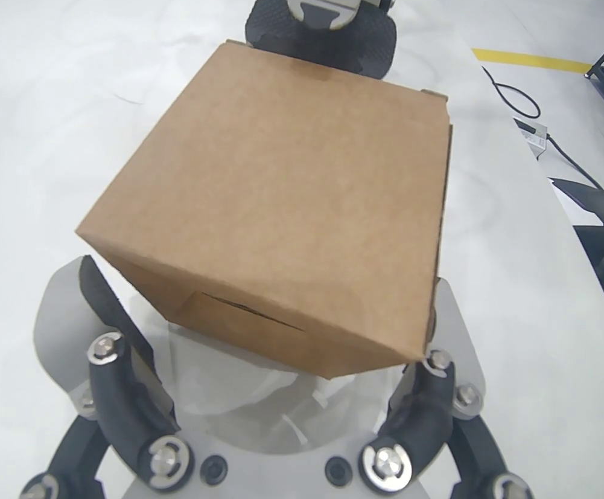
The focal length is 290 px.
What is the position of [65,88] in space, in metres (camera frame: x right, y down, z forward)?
(-0.155, -0.107, 0.176)

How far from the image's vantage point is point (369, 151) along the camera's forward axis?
90mm

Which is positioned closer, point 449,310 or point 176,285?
point 176,285

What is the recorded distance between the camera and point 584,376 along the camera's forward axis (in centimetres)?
14.6

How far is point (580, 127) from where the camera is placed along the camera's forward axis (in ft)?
4.24

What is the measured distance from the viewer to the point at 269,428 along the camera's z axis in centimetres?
11.1

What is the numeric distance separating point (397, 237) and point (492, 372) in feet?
0.36

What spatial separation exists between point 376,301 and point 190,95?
0.09 m

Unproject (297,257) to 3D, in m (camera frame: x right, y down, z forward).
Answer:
(-0.001, 0.002, 0.069)

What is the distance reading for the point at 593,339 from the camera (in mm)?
158

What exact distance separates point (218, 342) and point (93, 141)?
0.458ft

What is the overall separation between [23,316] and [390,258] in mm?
152

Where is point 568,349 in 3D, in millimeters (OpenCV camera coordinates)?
(141, 53, 152)

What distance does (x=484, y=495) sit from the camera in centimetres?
6.1

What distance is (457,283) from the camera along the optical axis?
0.522 feet

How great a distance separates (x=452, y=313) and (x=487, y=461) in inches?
1.78

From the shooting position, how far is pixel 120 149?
0.16 m

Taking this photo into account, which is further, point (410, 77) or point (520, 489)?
point (410, 77)

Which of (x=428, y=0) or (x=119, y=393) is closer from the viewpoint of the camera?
(x=119, y=393)

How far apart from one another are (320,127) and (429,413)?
0.280 ft

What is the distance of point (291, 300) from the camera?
6.4 cm

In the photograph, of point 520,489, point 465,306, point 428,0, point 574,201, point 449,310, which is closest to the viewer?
point 520,489

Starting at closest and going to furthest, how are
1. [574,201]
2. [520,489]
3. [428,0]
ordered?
[520,489] → [428,0] → [574,201]
